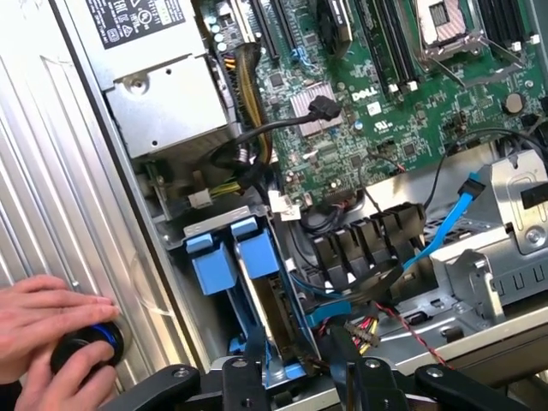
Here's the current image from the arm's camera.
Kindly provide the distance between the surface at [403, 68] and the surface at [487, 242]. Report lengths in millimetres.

192 mm

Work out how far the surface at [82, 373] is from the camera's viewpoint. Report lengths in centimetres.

Maybe 31.5 cm.

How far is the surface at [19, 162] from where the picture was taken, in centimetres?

About 36.6 cm from the camera.

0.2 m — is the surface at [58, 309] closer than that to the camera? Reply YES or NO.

NO

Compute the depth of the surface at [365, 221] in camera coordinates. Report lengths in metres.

I'd say 0.305 m.

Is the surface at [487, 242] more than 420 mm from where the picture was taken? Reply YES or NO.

NO

